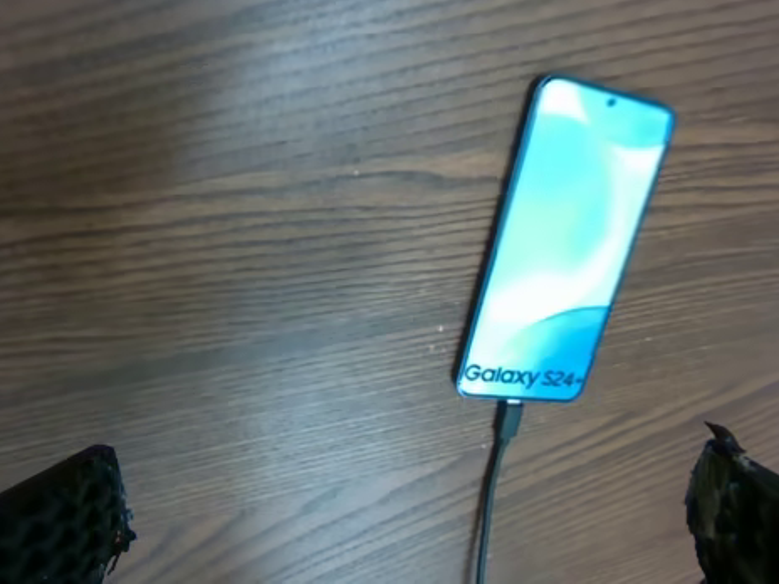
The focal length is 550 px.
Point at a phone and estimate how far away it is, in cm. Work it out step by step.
Location: (596, 131)
Edge pixels: (521, 398), (608, 89)
Size in the image = sqrt((608 - 521)^2 + (398 - 89)^2) = 321 px
Actual size ≈ 15.6 cm
Distance from the camera = focal length * actual size / size in the image = 550 * 15.6 / 321 = 26.7 cm
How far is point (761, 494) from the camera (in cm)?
7.2
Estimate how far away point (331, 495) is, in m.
0.285
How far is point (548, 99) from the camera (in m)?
0.237
